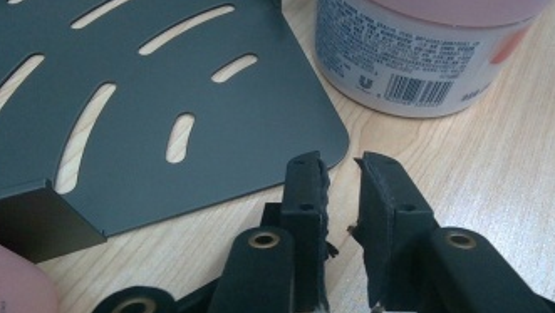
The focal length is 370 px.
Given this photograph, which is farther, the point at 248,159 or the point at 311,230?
the point at 248,159

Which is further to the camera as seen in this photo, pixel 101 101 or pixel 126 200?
pixel 101 101

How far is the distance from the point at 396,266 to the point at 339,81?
105mm

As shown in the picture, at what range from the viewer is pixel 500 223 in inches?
5.22

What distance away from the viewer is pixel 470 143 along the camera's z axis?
0.502 feet

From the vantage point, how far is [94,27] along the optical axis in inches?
7.58

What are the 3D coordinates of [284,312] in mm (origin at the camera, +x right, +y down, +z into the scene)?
(1, 23, 54)

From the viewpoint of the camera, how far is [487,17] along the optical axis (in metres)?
0.112

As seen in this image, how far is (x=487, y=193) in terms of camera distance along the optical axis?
0.458 feet

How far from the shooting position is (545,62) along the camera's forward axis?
18.1cm

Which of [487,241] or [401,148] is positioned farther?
[401,148]

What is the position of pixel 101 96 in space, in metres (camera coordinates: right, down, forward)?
(-0.077, -0.026, 0.168)

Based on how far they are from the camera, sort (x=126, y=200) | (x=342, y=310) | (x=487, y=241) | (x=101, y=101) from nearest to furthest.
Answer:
(x=487, y=241)
(x=342, y=310)
(x=126, y=200)
(x=101, y=101)

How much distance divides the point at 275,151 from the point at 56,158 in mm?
86

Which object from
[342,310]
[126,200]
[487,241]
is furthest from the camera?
[126,200]

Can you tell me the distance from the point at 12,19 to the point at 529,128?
0.256 metres

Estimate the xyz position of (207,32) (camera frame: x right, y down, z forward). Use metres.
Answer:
(-0.035, -0.063, 0.191)

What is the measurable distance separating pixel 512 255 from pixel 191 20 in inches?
7.18

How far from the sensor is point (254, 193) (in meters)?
0.141

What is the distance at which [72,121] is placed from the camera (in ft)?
0.526

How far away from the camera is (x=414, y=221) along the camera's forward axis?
7.2 cm

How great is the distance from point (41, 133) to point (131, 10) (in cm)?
8.2

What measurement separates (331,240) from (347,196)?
0.064 feet
